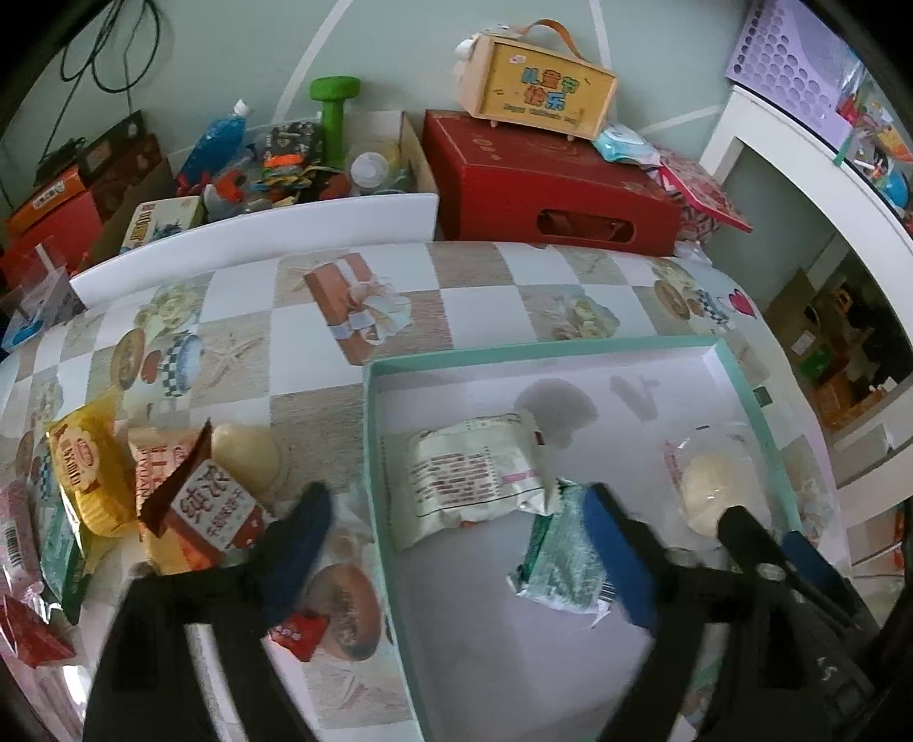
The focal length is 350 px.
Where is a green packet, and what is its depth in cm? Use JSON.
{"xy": [562, 573], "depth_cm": 14.0}
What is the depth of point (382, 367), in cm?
18.8
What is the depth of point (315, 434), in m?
0.190
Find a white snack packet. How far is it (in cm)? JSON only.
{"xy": [473, 470], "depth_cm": 16.8}
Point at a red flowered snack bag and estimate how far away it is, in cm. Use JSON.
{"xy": [302, 632], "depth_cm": 12.7}
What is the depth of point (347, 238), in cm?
27.2
